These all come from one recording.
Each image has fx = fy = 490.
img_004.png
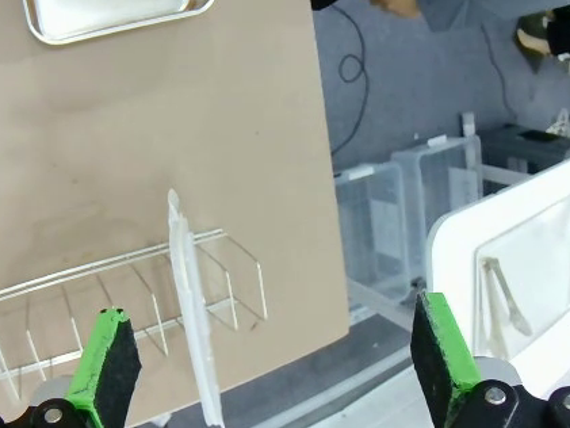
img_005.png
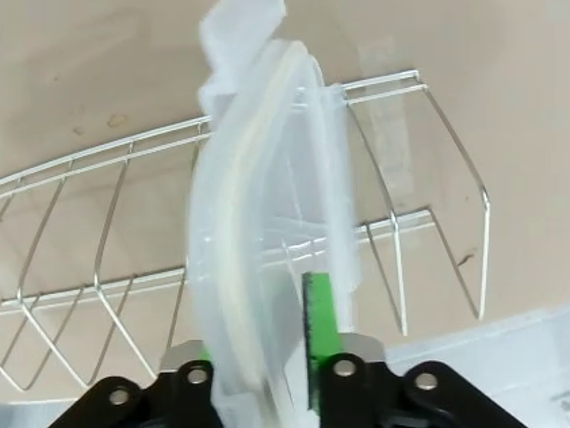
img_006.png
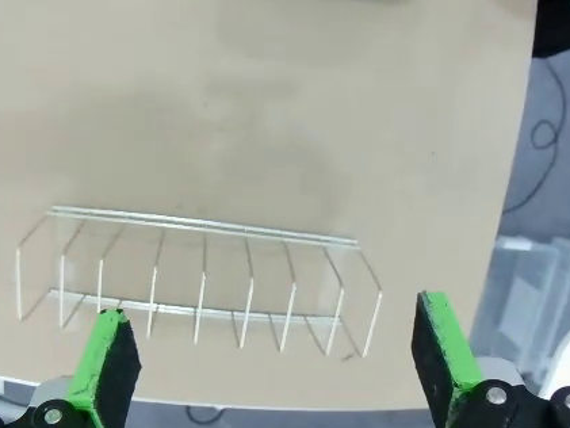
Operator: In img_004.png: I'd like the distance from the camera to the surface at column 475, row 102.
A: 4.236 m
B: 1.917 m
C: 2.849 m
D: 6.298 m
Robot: B
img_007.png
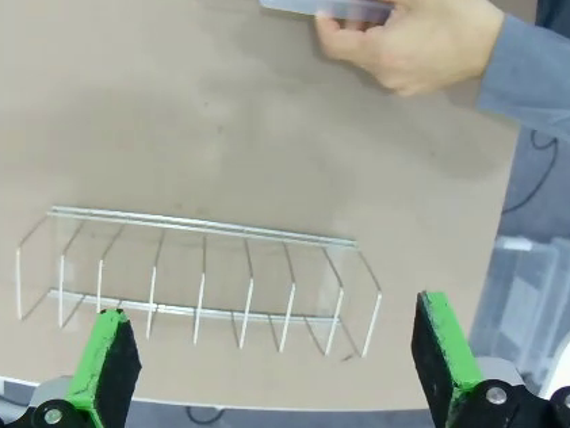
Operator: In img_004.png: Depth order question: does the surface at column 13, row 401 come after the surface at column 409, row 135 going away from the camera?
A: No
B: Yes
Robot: A
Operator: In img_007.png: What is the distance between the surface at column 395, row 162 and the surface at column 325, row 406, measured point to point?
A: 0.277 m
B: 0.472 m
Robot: A
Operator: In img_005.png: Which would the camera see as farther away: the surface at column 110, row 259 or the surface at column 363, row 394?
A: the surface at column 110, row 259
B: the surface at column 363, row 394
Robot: A
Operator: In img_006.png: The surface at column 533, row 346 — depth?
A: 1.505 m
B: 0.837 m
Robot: A
